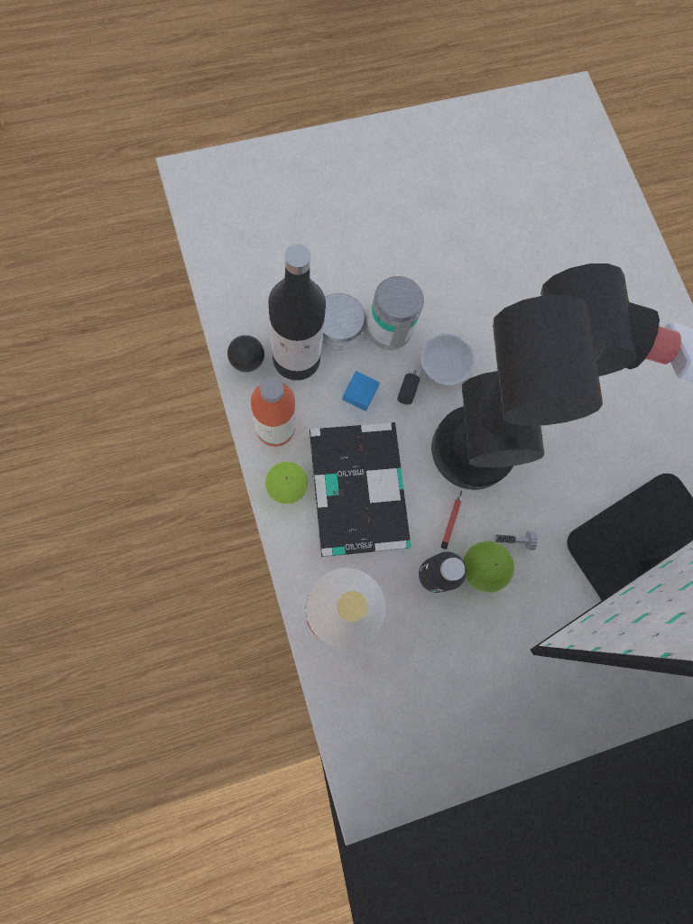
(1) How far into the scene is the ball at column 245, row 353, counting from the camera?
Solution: 97.9cm.
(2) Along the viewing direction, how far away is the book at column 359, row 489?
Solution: 98.5cm.
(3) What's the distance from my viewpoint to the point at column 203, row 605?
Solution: 165.9cm.
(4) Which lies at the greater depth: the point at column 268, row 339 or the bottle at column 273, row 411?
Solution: The point at column 268, row 339.
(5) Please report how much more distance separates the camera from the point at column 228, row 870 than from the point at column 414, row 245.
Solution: 41.6cm.
